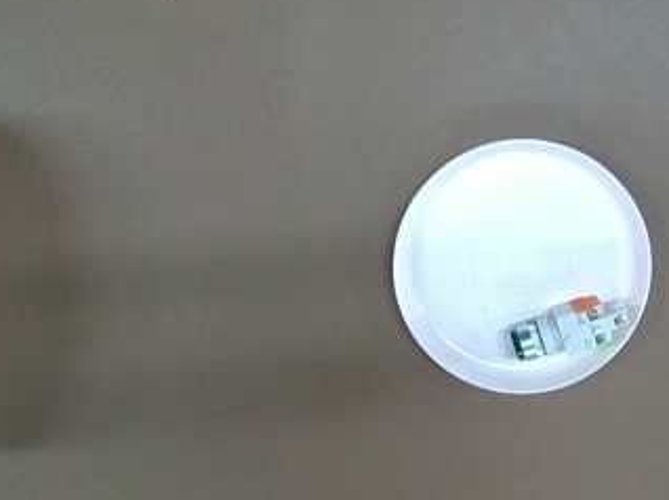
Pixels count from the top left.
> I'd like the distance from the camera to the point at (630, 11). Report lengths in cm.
54.9
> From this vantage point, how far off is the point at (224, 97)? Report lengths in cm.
60.5
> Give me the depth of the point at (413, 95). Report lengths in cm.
58.2
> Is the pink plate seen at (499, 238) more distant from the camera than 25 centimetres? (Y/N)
Y.
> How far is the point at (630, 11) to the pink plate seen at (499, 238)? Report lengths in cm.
18.6
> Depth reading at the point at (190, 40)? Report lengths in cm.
60.3
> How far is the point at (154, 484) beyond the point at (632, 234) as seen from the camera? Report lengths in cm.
9.4
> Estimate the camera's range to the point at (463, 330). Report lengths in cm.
59.8
